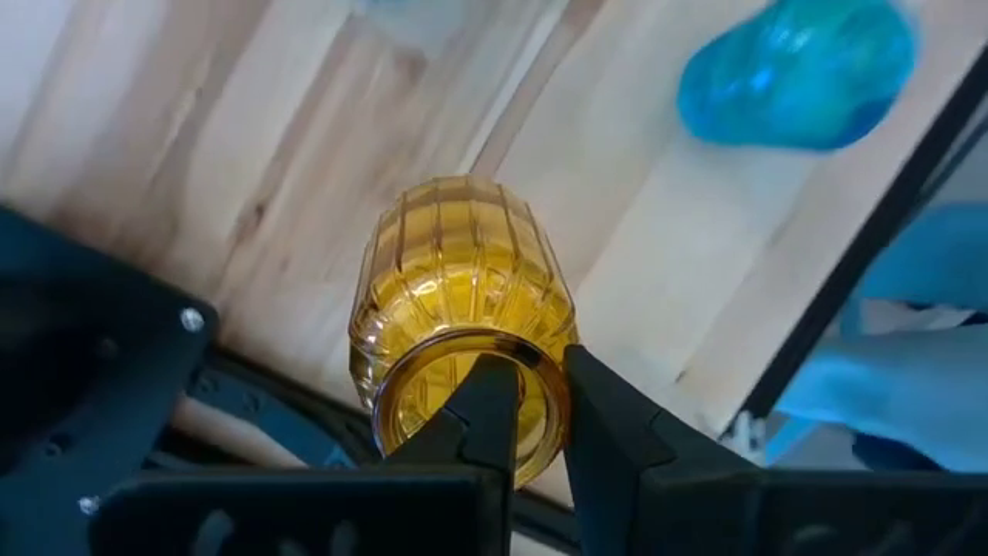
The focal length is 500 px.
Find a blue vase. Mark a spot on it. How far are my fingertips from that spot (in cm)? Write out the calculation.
Where the fingertips would meet: at (543, 369), depth ~ 11.0 cm
Blue vase: at (794, 82), depth ~ 19.6 cm
Forward = object depth - fingertip depth = 19.6 - 11.0 = 8.6 cm
Right of the fingertips ~ 10.8 cm
Down from the fingertips ~ -9.8 cm
Distance = sqrt(forward**2 + right**2 + down**2) = sqrt(8.6**2 + 10.8**2 + (-9.8)**2) = 16.9 cm
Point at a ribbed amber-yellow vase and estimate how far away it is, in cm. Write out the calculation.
Location: (465, 298)
Opposite edges: (355, 302), (564, 346)
Apparent size = sqrt((564 - 355)**2 + (346 - 302)**2) = 214 px
True size ~ 4.5 cm
Distance from the camera = focal length * true size / apparent size = 500 * 4.5 / 214 = 10.5 cm
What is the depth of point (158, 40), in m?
0.228
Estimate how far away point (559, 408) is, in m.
0.095
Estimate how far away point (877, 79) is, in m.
0.191
